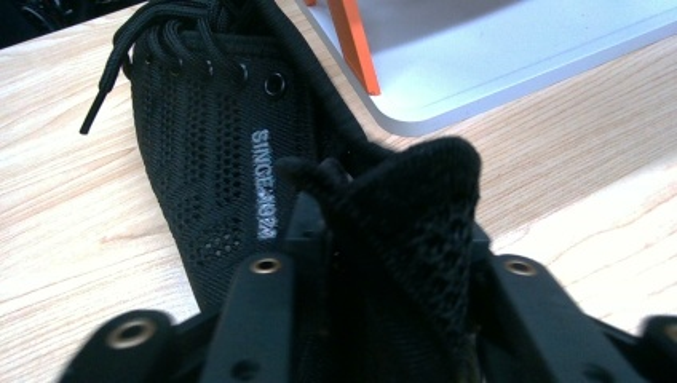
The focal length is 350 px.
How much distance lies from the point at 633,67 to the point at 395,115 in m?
0.150

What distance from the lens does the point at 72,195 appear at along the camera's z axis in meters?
0.199

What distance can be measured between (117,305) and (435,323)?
6.16 inches

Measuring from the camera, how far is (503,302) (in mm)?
66

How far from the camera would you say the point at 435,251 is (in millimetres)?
66

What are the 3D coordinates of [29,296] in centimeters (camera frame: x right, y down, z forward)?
(-15.1, 5.1, 16.8)

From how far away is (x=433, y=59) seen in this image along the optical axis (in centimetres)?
21.6

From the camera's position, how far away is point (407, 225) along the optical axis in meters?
0.063

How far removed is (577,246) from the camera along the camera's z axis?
6.07 inches

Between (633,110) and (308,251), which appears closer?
(308,251)

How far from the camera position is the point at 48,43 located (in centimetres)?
28.7

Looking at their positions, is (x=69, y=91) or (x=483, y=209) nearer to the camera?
(x=483, y=209)

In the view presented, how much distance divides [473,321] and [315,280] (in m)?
0.036

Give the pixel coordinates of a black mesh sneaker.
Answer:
(222, 136)

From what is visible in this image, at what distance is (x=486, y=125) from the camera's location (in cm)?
19.6

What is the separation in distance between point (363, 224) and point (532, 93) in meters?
0.192

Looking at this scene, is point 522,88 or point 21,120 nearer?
point 522,88

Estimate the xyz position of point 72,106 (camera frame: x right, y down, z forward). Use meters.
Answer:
(-0.188, -0.060, 0.242)
